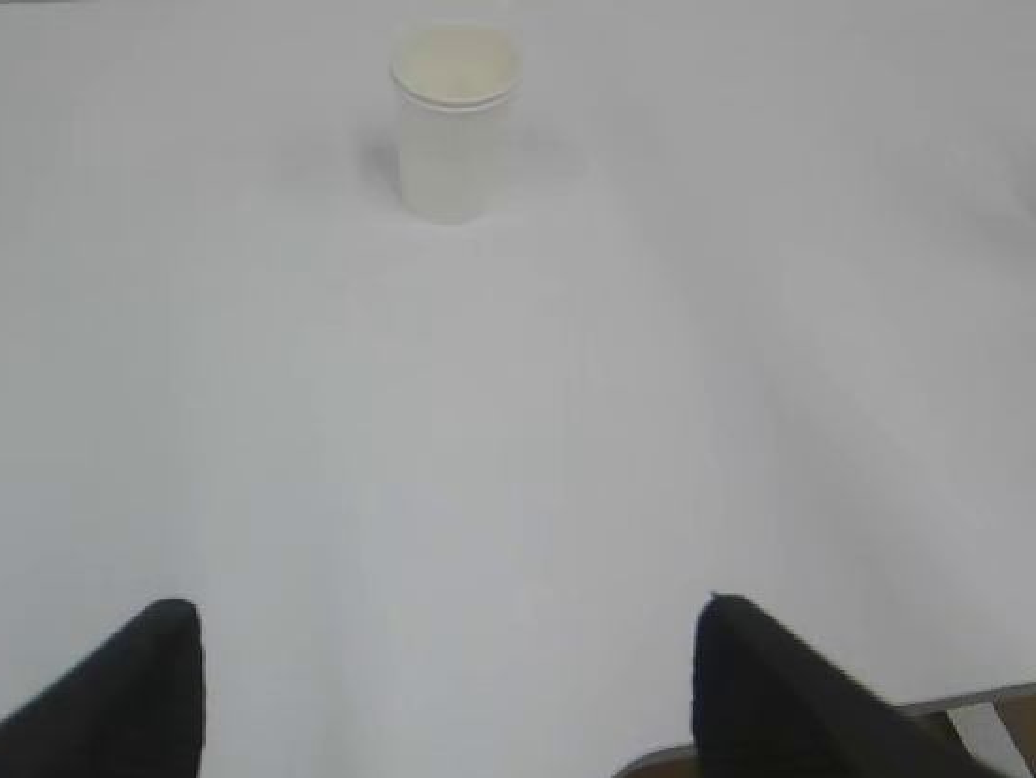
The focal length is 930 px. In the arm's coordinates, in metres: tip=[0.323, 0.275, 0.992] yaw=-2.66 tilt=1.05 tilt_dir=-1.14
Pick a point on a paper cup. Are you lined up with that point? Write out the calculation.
Paper cup: pixel (451, 118)
Where the gripper would land, going straight down: below the picture
Error right in the picture: about 0.019 m
Error up in the picture: about 0.370 m
Picture right, in the arm's axes = (cos(yaw), sin(yaw)) = (cos(-2.66), sin(-2.66)) = (-0.886, -0.463)
Picture up, in the arm's axes = (-sin(yaw), cos(yaw)) = (0.463, -0.886)
Move = error right * picture right + error up * picture up = 0.019 * (-0.886, -0.463) + 0.370 * (0.463, -0.886) = (0.154, -0.337) m
Goal = tip + move = (0.323, 0.275) + (0.154, -0.337) = (0.477, -0.062) m
Distance to move = sqrt(0.154^2 + (-0.337)^2) = 0.371 m
Lined up (within 0.02 m)? 0.371 >= 0.02, so no
